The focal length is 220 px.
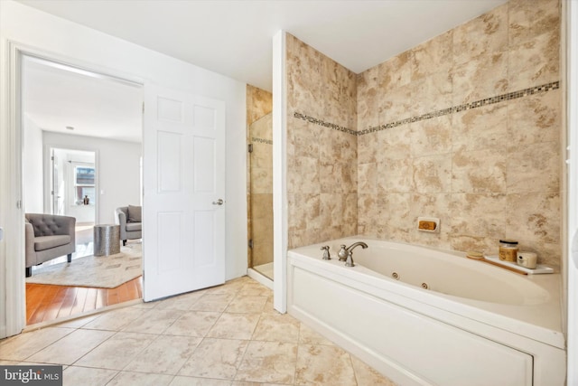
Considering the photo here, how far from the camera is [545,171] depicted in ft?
4.77

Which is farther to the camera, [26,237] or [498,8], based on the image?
[26,237]

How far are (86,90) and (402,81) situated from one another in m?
3.94

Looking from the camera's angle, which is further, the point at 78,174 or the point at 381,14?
the point at 78,174

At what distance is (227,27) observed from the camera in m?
1.87

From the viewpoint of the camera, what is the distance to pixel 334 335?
5.02 feet

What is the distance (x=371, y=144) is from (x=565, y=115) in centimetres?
159

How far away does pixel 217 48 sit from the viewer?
214cm

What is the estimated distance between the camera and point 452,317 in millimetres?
1006

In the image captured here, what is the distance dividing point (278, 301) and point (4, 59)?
264 centimetres

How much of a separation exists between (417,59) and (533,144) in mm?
1162

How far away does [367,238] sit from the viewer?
93.6 inches

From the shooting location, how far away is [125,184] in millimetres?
5898

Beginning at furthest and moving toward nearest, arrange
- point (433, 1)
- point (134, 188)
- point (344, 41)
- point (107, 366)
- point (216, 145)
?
point (134, 188), point (216, 145), point (344, 41), point (433, 1), point (107, 366)

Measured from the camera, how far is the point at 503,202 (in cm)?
162

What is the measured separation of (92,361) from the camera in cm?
134

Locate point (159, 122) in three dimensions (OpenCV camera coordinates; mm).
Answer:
(-1232, -670, 2133)

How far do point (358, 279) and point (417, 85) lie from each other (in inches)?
72.5

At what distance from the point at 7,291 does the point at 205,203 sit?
1.45 meters

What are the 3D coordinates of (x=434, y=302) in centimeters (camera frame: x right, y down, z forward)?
(69, 52, 106)

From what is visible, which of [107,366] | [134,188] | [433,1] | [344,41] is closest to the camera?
[107,366]

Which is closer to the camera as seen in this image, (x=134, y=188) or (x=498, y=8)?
(x=498, y=8)

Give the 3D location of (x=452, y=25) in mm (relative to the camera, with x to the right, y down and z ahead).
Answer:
(1328, -1361, 1827)
